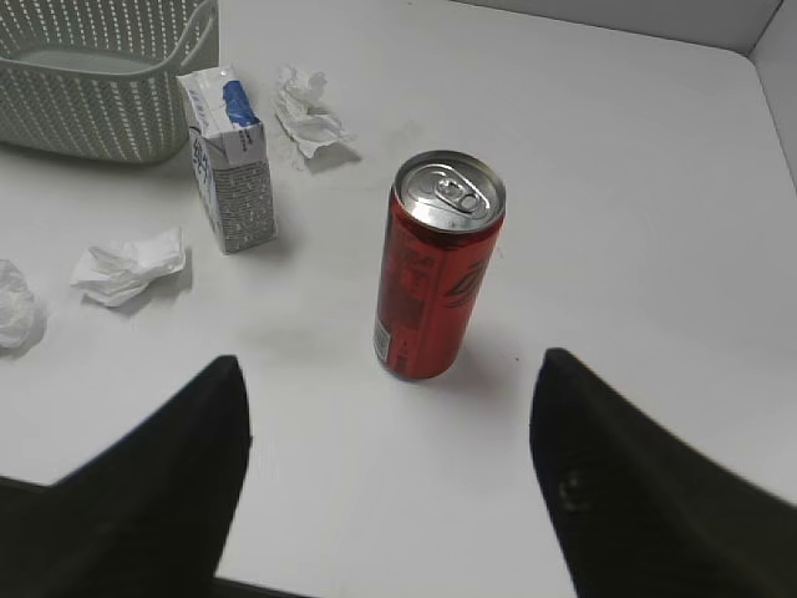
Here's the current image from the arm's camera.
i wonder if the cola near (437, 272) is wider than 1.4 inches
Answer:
Yes
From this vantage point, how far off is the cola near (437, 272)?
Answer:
11.2 inches.
